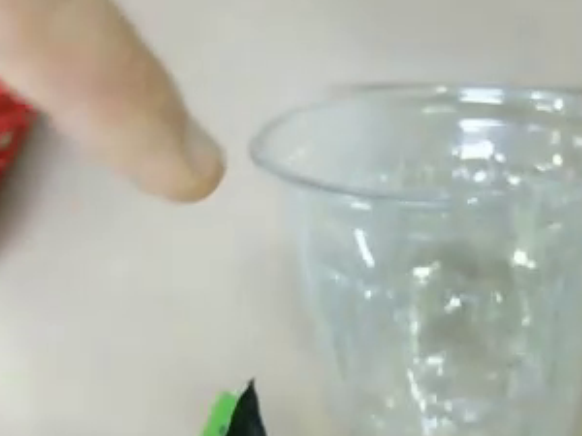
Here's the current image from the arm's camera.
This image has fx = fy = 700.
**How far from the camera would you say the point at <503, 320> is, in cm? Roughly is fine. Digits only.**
20

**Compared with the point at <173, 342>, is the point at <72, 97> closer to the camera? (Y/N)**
Y

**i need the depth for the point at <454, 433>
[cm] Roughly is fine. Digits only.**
22

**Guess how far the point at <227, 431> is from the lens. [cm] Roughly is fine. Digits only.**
13

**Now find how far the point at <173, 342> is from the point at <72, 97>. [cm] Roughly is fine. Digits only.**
16

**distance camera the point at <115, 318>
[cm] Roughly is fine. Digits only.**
25

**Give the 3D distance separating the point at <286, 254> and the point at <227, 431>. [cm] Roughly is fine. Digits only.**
10

